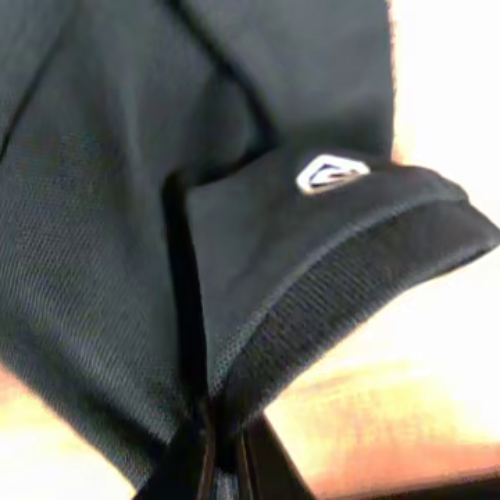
How much further along its pointing direction must the tool tip go to reach the level of the black garment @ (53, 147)? Answer in cm. 10.6 centimeters
which way to nudge the arm for the black garment, left or right left
